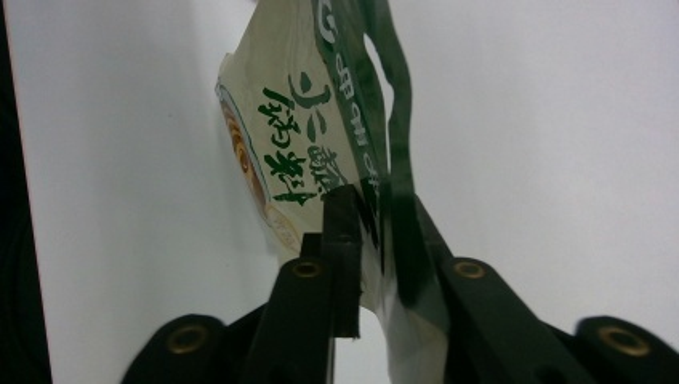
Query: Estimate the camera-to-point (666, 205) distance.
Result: roughly 28.2 centimetres
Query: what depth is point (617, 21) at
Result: roughly 28.6 centimetres
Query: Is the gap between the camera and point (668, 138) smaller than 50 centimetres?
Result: yes
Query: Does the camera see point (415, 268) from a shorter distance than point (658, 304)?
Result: yes
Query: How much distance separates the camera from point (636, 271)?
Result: roughly 27.2 centimetres
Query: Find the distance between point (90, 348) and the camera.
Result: roughly 19.3 centimetres
